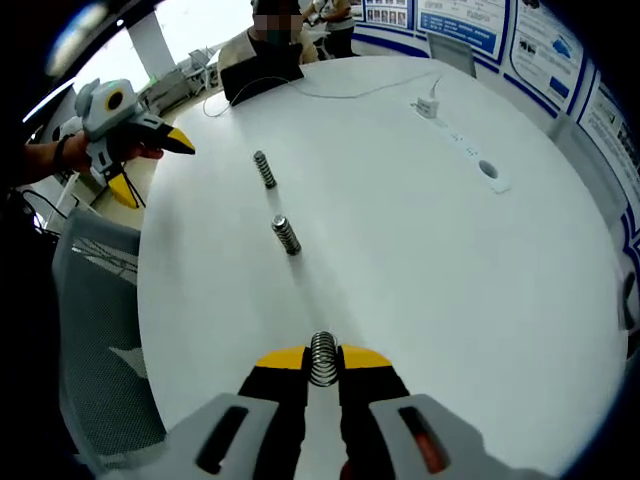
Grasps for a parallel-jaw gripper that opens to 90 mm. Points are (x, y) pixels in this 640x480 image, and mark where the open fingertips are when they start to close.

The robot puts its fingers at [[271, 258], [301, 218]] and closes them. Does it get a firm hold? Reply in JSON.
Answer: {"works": true}

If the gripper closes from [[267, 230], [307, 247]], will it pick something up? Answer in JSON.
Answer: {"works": true}

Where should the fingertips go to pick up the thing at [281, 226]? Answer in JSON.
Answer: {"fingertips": [[271, 246], [304, 229]]}

